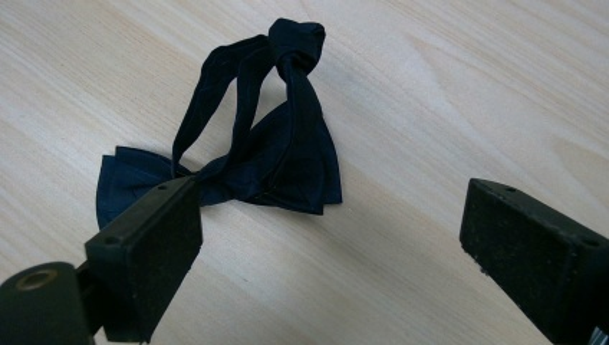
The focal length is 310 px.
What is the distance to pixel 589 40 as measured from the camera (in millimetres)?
150

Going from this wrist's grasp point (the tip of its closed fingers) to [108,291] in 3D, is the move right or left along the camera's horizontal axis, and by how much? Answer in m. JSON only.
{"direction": "left", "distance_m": 0.048}

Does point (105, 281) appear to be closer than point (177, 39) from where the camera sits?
Yes

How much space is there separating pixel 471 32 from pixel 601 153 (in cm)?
8.3

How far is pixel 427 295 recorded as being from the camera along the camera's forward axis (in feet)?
0.484

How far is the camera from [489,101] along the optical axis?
0.495ft

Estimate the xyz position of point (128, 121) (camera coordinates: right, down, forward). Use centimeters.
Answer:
(-9.0, -2.7, 16.0)

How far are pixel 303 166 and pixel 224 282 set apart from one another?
0.069 meters

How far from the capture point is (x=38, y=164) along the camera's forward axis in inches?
6.34

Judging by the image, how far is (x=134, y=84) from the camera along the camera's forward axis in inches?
6.33

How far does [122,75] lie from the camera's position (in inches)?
6.35

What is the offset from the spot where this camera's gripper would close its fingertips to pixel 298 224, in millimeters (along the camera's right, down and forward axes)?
(-12, 17, 40)

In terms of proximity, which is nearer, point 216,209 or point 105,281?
point 105,281

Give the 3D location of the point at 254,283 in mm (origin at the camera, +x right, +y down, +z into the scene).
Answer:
(-24, 54, 152)

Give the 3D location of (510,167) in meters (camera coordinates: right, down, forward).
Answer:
(0.099, -0.003, 0.148)

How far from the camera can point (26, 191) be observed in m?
0.161

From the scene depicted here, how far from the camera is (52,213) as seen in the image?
159 millimetres

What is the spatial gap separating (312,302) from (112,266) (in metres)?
0.108

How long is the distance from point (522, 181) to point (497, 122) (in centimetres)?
3.0

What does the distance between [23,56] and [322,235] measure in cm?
18.3

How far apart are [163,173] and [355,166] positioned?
9.4cm

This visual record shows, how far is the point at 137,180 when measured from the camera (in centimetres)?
15.2

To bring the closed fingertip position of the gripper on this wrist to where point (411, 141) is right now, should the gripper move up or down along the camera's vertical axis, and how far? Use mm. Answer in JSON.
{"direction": "up", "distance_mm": 24}

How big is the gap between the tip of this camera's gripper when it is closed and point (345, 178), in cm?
4.2

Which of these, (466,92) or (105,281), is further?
(466,92)
